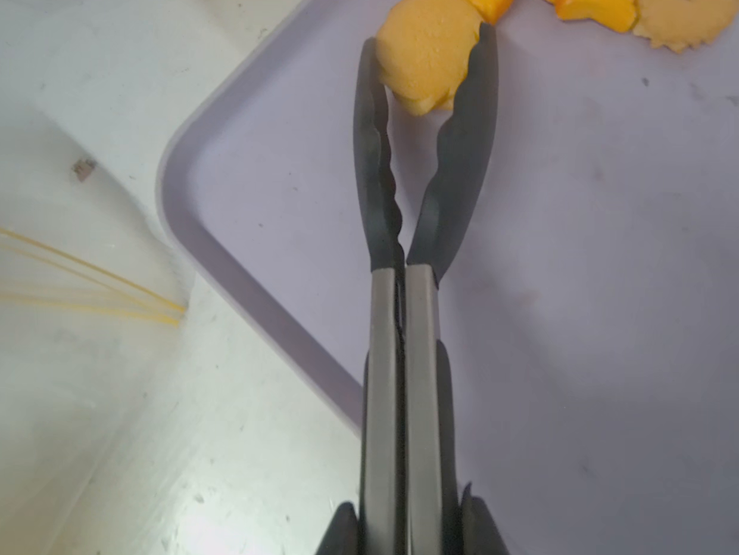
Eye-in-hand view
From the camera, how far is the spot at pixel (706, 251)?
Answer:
15.5 centimetres.
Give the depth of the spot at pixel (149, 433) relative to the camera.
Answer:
Roughly 15.1 centimetres.
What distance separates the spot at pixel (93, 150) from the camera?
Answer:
I'd estimate 17.7 centimetres.
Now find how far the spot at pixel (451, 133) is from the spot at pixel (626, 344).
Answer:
The distance is about 9.9 centimetres.
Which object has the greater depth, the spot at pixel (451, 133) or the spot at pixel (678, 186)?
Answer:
The spot at pixel (678, 186) lies farther out.
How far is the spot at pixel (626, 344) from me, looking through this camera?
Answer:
It's roughly 14.8 centimetres from the lens.
